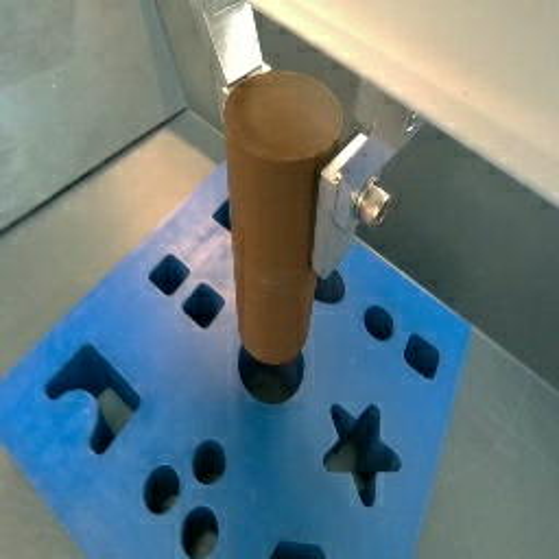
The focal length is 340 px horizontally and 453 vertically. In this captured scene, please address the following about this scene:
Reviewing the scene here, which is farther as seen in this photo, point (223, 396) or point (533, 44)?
point (223, 396)

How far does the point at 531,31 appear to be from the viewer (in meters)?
0.060

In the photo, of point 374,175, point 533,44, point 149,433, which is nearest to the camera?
point 533,44

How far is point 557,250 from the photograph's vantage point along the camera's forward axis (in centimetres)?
26.1

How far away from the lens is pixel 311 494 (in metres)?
0.185

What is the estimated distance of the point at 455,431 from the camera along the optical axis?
265 mm

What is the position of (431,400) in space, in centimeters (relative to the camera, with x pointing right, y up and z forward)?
(10.2, -5.9, 22.0)

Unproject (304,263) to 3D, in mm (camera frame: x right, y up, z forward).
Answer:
(12, 5, 131)

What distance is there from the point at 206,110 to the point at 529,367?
0.392 m

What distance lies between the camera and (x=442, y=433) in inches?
8.27

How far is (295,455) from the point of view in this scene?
194 millimetres

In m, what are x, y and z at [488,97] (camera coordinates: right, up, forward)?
(0.042, 0.027, 0.066)

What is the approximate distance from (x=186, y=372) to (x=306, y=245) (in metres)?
0.120

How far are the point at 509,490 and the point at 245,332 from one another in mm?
226

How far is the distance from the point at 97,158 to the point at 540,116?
15.23 inches

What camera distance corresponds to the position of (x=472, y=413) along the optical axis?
27.4 centimetres

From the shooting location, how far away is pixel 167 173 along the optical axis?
1.212ft

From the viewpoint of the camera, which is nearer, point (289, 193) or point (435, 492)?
point (289, 193)

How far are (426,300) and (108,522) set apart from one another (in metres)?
0.233

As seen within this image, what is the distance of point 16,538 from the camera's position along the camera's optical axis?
203mm

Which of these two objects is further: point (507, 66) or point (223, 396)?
point (223, 396)

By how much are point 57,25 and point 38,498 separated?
1.091 ft

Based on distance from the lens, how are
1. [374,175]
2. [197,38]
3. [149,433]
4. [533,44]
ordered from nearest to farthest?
[533,44] → [374,175] → [149,433] → [197,38]
